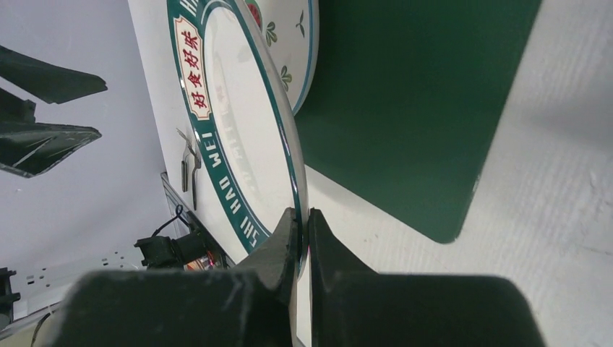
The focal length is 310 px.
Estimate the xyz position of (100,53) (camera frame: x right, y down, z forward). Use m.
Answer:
(-0.474, -0.282, 0.708)

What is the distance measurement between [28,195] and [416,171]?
2.971ft

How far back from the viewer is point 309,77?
240mm

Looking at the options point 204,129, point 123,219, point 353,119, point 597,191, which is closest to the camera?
point 597,191

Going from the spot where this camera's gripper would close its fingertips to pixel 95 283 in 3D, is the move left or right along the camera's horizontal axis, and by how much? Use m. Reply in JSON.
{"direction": "left", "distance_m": 0.022}

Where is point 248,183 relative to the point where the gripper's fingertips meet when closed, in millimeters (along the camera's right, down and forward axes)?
(-46, -12, 100)

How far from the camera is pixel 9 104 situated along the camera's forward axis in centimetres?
32.1

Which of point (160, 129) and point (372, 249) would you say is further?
point (160, 129)

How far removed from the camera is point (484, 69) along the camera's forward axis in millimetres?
162

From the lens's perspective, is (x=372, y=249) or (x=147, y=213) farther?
(x=147, y=213)

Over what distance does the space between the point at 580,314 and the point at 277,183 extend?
180 mm

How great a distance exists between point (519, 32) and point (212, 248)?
0.684 meters

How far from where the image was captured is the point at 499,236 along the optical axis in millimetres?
185

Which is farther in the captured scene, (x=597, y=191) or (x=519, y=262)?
(x=519, y=262)

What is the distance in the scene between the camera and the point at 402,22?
0.623 ft

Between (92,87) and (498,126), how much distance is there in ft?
1.266

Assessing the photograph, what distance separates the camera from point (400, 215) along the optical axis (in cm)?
24.0

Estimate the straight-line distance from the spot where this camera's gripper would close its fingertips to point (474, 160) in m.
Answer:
0.108

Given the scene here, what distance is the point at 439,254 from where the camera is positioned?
0.732ft

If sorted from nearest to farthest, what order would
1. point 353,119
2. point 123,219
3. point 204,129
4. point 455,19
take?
point 455,19, point 353,119, point 204,129, point 123,219

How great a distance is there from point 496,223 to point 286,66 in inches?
7.96

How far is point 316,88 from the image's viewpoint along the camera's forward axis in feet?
0.884

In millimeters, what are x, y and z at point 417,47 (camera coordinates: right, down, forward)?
(67, -78, 187)

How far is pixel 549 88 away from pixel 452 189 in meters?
0.076

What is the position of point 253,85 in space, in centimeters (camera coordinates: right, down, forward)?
(-3.1, -5.3, 18.2)

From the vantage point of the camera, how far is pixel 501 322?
31 millimetres

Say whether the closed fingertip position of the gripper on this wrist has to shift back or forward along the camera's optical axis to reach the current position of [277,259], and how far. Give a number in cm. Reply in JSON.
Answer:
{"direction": "back", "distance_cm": 6.5}
